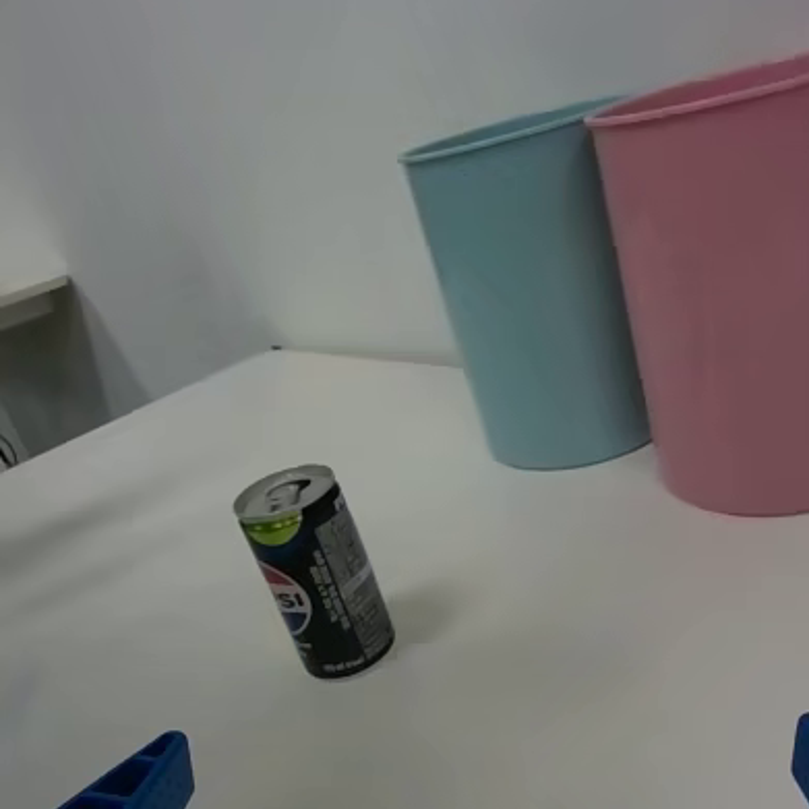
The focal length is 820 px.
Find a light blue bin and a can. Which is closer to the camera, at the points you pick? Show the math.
Light blue bin: at (534, 284), depth ≈ 51.2 cm
Can: at (315, 574), depth ≈ 39.6 cm
Compare the depths: 39.6 < 51.2
Closer to the camera: can
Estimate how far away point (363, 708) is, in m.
0.404
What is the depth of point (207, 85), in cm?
92.9
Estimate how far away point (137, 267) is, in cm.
132.9
